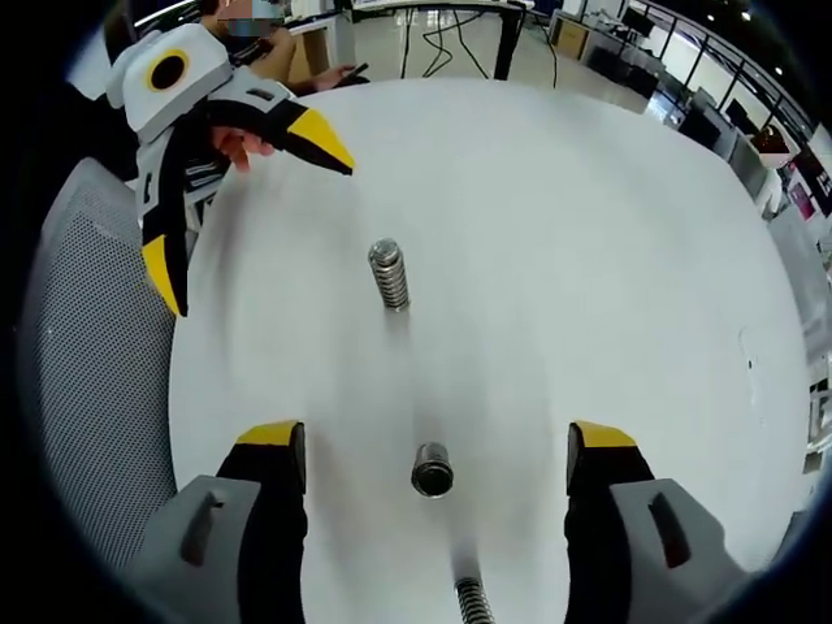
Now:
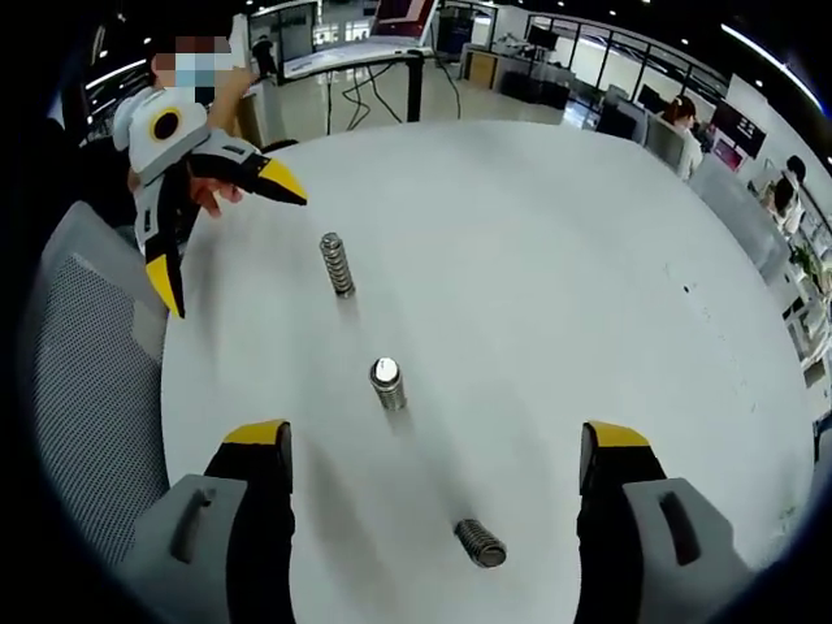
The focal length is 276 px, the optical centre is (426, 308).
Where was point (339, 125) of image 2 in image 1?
[416, 69]
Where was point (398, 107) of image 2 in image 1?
[485, 60]
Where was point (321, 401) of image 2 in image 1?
[346, 437]
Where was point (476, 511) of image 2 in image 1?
[482, 575]
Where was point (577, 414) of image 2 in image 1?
hidden
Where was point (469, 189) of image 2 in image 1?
[568, 179]
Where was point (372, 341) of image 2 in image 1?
[420, 376]
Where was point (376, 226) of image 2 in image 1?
[449, 208]
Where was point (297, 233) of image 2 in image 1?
[346, 198]
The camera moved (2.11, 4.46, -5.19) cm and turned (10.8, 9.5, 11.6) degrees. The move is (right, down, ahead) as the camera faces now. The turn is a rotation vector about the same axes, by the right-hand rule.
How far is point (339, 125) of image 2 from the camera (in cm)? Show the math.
Same point in image 1: (416, 69)
Lens distortion: too large to triangulate
Depth by eye ≈ 186.6 cm
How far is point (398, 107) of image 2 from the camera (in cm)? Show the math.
Same point in image 1: (485, 60)
Lens distortion: too large to triangulate
Depth by eye ≈ 194.2 cm
